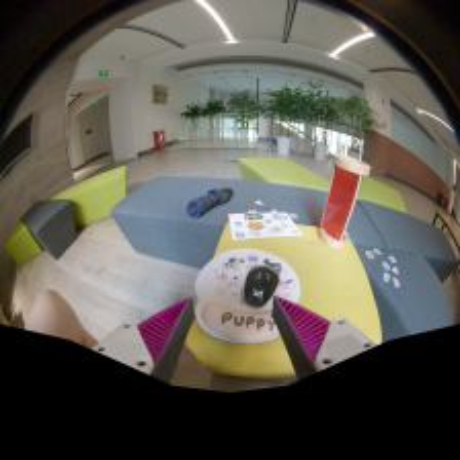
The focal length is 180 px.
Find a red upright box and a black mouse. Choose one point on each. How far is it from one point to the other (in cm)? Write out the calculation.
Red upright box: at (341, 200), depth ≈ 40.5 cm
Black mouse: at (261, 286), depth ≈ 31.7 cm
Difference in the image plane ≈ 29.9 cm
Depth difference = 40.5 - 31.7 = 8.8 cm
Distance = sqrt(difference in the image plane^2 + depth difference^2) = sqrt(29.9^2 + 8.8^2) = 31.2 cm
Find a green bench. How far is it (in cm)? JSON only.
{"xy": [83, 200], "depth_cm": 116.3}
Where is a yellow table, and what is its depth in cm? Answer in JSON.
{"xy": [329, 278], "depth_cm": 37.4}
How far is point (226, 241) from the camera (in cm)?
49.6
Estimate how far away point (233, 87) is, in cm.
523.1
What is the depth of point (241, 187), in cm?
92.7
